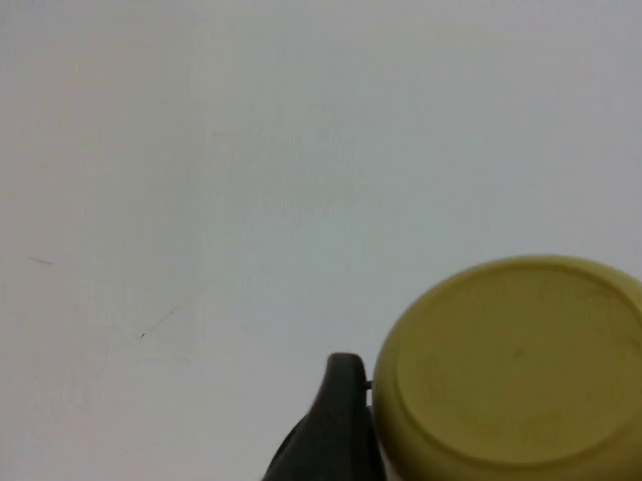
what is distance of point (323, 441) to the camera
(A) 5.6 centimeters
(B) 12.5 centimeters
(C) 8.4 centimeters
C
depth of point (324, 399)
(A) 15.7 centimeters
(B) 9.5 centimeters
B
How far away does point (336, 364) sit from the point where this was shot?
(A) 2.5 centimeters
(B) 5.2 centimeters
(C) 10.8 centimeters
C
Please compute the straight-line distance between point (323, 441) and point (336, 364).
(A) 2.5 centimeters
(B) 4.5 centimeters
A
